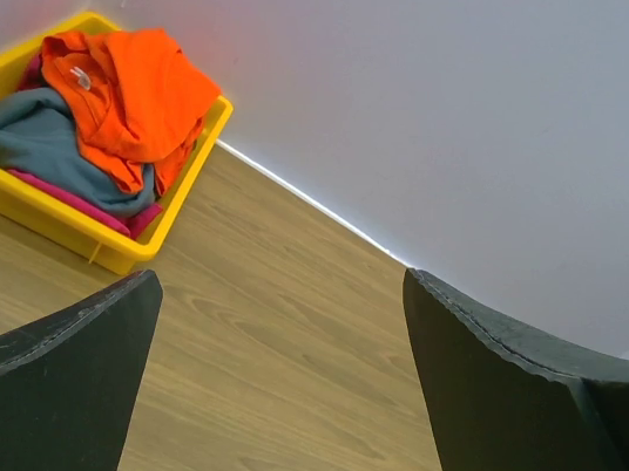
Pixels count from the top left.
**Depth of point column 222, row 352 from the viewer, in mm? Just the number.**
490

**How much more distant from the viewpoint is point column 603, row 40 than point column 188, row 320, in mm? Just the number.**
134

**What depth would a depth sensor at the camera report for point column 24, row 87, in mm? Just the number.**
527

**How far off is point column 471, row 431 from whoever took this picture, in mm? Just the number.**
98

